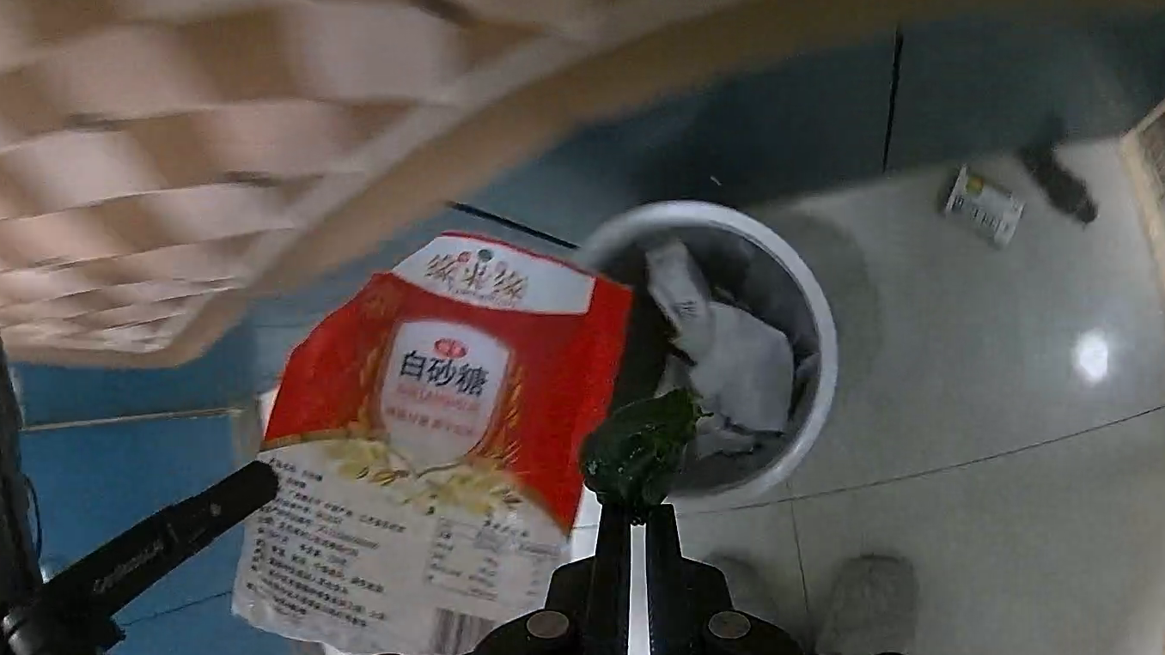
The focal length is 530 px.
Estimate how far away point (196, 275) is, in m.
0.228
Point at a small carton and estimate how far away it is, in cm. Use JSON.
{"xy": [985, 205], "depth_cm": 51.4}
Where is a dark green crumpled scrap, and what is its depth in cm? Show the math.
Location: (641, 445)
Opposite edges: (600, 424), (680, 467)
Size in pixels = √((680 − 600)² + (467 − 424)²) = 91 px
Real size ≈ 2.1 cm
Depth = focal length × real size ÷ size in pixels = 530 × 2.1 ÷ 91 = 12.2 cm
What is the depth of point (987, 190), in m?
0.509
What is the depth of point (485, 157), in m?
0.242
